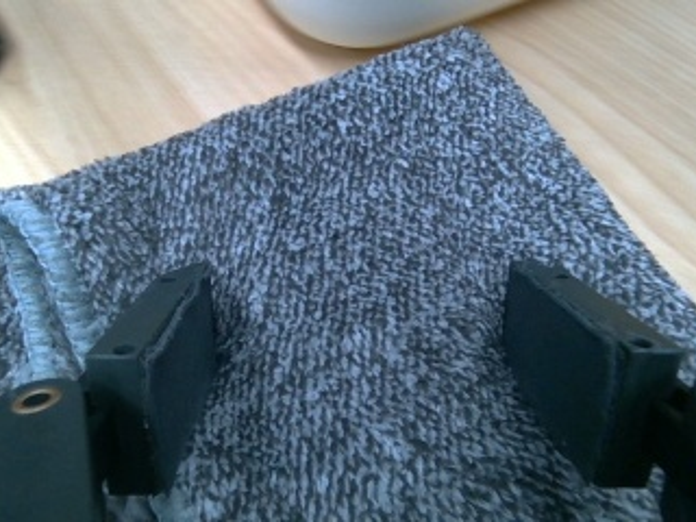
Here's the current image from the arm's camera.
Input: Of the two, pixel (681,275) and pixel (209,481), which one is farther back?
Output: pixel (681,275)
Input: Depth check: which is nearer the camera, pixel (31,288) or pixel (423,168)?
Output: pixel (31,288)
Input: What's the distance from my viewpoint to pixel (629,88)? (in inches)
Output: 6.0 inches
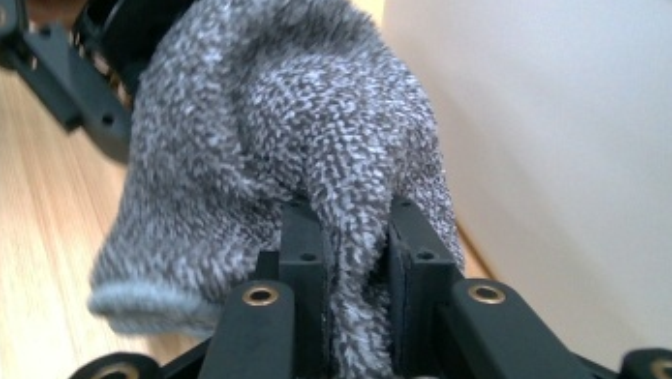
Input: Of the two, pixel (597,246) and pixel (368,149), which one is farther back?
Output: pixel (597,246)
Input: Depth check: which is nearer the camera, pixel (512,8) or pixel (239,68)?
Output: pixel (239,68)
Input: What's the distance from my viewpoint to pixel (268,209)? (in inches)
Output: 3.5 inches
